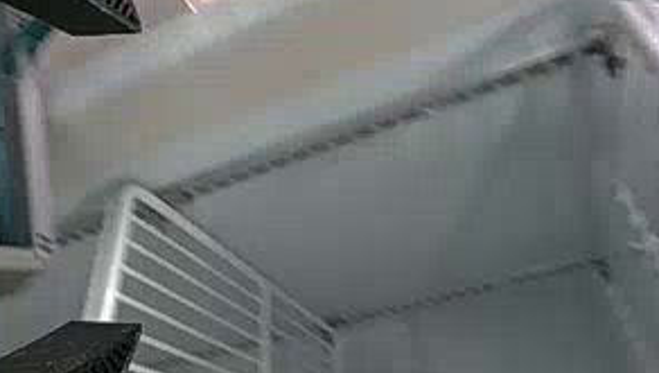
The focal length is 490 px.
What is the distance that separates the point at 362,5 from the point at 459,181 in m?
0.16

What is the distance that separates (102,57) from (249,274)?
0.682 ft

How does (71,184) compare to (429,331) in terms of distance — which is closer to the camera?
(71,184)

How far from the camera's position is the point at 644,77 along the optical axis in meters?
0.23

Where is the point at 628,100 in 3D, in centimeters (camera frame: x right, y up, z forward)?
(15.9, 4.6, 26.2)

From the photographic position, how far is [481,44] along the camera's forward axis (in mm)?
249

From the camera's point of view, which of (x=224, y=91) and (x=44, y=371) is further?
(x=224, y=91)

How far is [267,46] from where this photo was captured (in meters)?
0.24

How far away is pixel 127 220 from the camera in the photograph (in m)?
0.28

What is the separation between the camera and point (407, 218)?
0.38m

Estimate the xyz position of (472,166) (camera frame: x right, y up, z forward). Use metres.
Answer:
(0.096, 0.014, 0.330)

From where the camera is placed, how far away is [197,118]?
0.27 meters

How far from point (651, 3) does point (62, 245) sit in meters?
0.39

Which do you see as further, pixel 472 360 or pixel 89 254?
pixel 472 360

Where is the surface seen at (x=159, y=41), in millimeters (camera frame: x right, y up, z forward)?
(-91, 77, 257)

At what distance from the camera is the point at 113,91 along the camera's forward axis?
10.16 inches

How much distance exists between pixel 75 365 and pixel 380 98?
0.20 m

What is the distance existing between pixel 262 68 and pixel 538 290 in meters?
0.38

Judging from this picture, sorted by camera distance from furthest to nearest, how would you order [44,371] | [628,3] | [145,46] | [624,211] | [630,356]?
[630,356] → [624,211] → [145,46] → [628,3] → [44,371]

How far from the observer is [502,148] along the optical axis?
316mm

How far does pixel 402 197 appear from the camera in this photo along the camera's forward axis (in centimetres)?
35.3

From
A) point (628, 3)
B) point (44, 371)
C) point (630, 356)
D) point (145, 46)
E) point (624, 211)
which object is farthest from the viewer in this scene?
point (630, 356)

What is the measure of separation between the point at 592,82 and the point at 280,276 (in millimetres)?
286
